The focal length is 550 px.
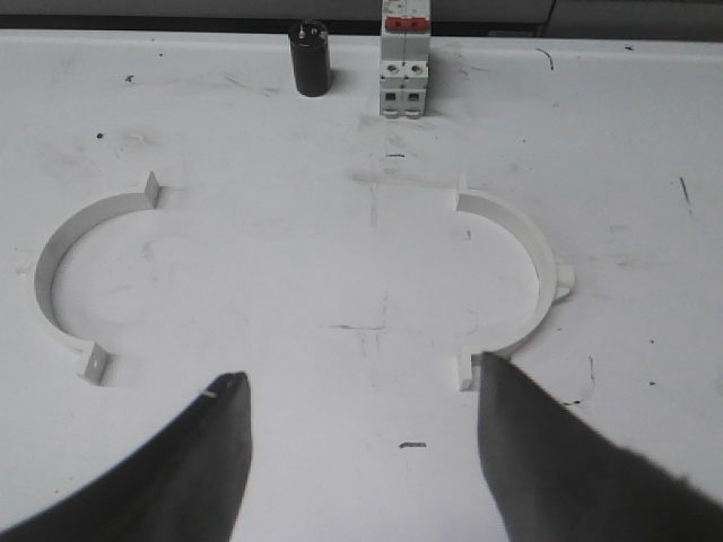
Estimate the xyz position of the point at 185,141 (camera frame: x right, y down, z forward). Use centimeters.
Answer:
(-13.6, -9.2, 44.1)

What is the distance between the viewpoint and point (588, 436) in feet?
0.276

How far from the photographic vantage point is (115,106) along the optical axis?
462mm

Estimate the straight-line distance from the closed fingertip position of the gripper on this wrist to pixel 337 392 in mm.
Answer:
229

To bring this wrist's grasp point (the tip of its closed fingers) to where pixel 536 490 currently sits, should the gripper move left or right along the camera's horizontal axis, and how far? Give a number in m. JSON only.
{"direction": "right", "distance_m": 0.025}

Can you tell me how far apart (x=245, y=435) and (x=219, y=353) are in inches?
9.97

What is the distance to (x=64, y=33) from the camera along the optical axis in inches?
19.96

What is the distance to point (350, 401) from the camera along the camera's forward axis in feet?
1.103

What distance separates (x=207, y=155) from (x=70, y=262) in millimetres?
125

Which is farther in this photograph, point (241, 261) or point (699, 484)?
point (241, 261)

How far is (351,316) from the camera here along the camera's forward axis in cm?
36.4

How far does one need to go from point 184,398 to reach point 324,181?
0.599ft

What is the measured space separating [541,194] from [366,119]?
0.489 ft

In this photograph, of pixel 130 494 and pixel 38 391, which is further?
pixel 38 391

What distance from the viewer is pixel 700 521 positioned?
6.2 centimetres

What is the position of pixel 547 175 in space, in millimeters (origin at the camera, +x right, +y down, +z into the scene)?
(141, -62, 417)

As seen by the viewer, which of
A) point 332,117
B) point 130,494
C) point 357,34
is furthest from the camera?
point 357,34

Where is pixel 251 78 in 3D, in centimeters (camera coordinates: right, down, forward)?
(-9.1, -15.3, 47.5)

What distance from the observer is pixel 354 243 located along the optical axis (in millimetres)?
392

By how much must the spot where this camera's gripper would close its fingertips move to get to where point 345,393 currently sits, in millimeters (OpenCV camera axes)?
(-11, 51, 223)

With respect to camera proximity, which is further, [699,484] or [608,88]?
[608,88]

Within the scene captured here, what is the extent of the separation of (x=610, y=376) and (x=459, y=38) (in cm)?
31.1

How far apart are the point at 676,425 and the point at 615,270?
0.337 ft

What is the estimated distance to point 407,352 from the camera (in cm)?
35.1

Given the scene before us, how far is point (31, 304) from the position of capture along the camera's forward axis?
1.150 feet

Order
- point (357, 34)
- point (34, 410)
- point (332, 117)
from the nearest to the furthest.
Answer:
point (34, 410) < point (332, 117) < point (357, 34)

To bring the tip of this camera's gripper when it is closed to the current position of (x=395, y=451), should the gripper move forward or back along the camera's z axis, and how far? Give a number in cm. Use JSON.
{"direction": "forward", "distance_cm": 20.5}
